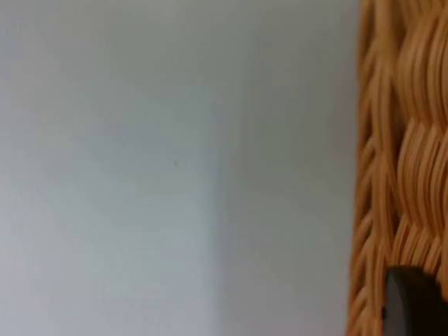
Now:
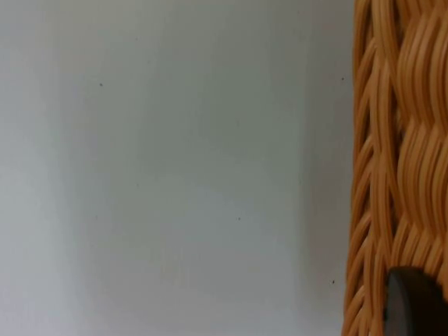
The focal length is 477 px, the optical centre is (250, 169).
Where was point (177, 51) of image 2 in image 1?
[266, 118]
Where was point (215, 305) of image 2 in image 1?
out of view
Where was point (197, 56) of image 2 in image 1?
[289, 121]
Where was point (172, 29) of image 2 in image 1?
[260, 93]
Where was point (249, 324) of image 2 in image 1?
out of view
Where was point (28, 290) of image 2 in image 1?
out of view
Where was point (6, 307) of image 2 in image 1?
out of view
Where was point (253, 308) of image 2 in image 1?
out of view
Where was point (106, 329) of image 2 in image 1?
out of view
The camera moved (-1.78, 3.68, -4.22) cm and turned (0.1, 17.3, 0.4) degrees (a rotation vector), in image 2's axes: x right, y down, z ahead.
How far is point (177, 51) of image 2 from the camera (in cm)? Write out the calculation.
In image 1: (266, 118)
Lens distortion: small
Corrected for the turn = (266, 118) rotated by (-0.1, -17.3, -0.4) degrees = (118, 117)
Shift in y = 117 − 51 = 66 px
Pixels from centre = 117 − 169 = -52 px
Depth = (focal length × move down − pixels from centre × move ahead) ÷ shift = (477 × 3.68 − (-52) × (-4.22)) ÷ 66 = (1755.36 − 219.44) ÷ 66 = 1535.92 ÷ 66 = 23.3 cm
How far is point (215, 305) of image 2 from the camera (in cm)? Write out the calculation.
In image 1: out of view, so can't triangulate
Estimated depth ≈ 27.3 cm
